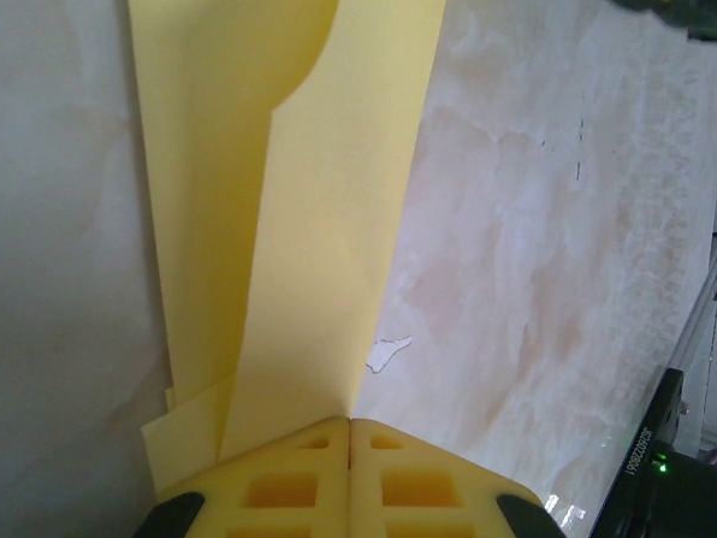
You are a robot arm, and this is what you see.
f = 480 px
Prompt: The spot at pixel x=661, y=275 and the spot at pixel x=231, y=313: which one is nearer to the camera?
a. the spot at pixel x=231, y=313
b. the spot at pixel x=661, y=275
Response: a

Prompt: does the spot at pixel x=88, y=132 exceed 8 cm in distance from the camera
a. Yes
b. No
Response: b

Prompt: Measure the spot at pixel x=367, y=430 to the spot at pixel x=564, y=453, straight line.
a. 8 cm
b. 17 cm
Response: b

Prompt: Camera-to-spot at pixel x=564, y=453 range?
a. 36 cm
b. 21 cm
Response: b

